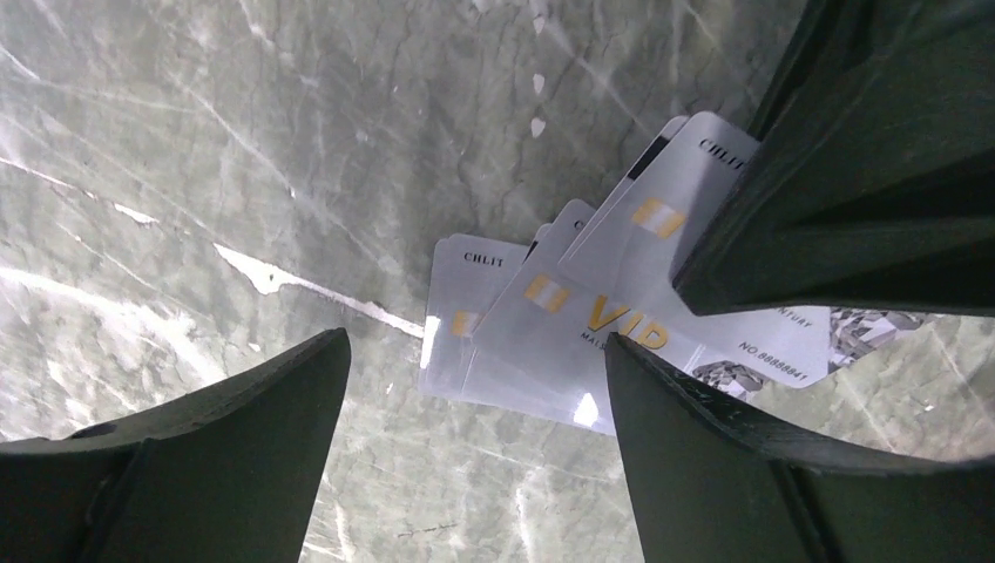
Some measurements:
Prompt: The silver VIP card at pixel x=776, y=340 — left of the gripper or not?
Response: No

